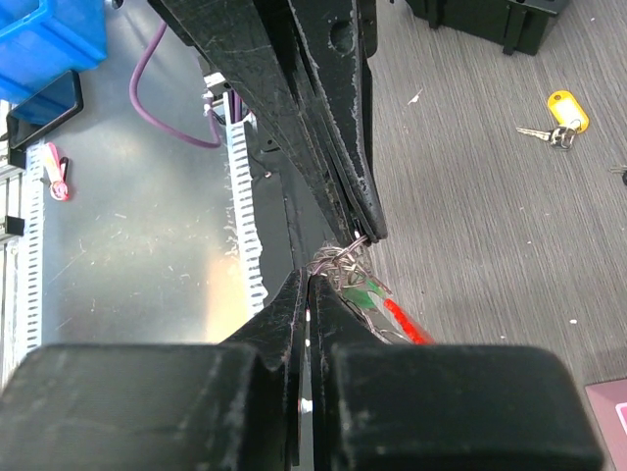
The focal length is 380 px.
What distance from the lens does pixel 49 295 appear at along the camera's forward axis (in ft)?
1.830

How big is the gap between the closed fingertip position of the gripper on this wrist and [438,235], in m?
0.283

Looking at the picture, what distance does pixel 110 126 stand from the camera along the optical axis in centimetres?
57.8

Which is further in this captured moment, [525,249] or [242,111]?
[242,111]

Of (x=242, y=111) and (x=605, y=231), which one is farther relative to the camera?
(x=242, y=111)

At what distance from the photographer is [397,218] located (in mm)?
416

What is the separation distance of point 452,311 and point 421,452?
14.96 inches

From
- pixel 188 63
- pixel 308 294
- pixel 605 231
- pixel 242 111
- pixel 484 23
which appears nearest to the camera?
pixel 308 294

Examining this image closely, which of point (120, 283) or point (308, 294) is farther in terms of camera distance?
point (120, 283)

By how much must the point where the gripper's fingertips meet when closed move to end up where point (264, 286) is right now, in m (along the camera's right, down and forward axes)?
(-0.057, 0.042, 0.301)

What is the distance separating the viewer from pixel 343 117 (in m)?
0.126

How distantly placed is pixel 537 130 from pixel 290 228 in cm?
28.1

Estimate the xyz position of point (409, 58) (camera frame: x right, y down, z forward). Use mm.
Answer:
(111, -206, 445)

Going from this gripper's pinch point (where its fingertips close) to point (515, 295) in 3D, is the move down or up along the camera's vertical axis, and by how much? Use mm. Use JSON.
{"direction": "down", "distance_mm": 40}

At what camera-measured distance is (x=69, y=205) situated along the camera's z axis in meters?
0.577

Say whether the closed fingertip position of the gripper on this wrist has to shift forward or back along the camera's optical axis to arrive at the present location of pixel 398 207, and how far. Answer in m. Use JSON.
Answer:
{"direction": "forward", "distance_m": 0.269}

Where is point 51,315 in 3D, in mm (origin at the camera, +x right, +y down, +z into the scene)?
(-381, 116, 549)

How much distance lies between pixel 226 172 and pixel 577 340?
42.2 cm

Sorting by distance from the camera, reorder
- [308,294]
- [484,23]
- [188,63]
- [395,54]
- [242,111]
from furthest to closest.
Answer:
[188,63] → [242,111] → [395,54] → [484,23] → [308,294]

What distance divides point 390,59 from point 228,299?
345mm

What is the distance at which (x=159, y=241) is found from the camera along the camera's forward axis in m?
0.510

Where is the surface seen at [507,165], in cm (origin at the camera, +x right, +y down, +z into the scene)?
(19.7, -7.1, 38.9)

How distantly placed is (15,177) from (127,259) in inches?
11.59

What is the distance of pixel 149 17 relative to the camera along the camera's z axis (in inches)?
23.38

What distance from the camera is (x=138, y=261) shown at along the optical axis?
51.5 cm

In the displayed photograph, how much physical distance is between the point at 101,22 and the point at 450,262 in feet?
2.134

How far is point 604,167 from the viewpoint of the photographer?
36.1 cm
